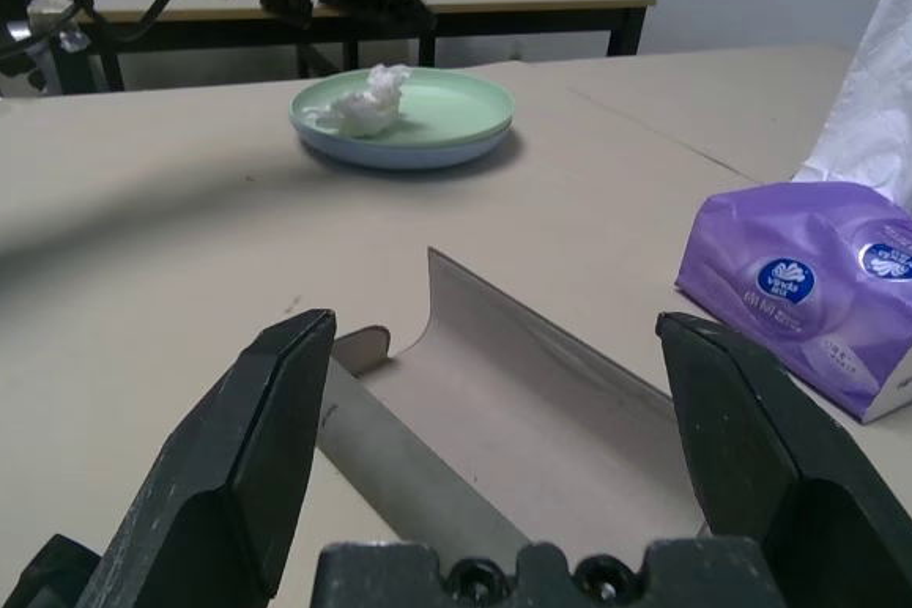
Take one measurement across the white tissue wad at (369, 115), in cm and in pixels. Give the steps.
Physical span ≈ 3.9 cm
Edges: (354, 89), (379, 131)
Apparent span = √((379 - 354)² + (131 - 89)²) = 49 px
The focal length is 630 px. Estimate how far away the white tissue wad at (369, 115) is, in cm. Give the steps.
Distance = focal length × physical span / apparent span = 630 × 3.9 / 49 = 50.1 cm
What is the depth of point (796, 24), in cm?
149.2
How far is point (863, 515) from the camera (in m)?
0.071
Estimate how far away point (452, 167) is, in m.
0.500
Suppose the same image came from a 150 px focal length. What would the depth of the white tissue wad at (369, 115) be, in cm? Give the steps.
Distance = focal length × physical span / apparent span = 150 × 3.9 / 49 = 11.9 cm
